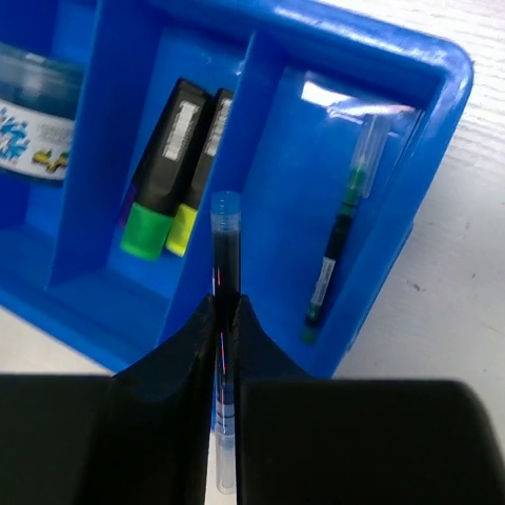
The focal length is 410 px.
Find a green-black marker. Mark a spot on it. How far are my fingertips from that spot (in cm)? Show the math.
Where the fingertips would meet: at (227, 304), depth ≈ 14.9 cm
Green-black marker: at (372, 139), depth ≈ 22.7 cm
Ahead = object depth − fingertip depth = 22.7 − 14.9 = 7.8 cm
Right of the fingertips ≈ 7.7 cm
Down from the fingertips ≈ -8.3 cm
Straight-line distance = √(ahead² + right² + down²) = √(7.8² + 7.7² + (-8.3)²) = 13.7 cm
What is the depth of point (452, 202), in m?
0.225
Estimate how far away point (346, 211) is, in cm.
23.7
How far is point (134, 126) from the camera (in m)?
0.269
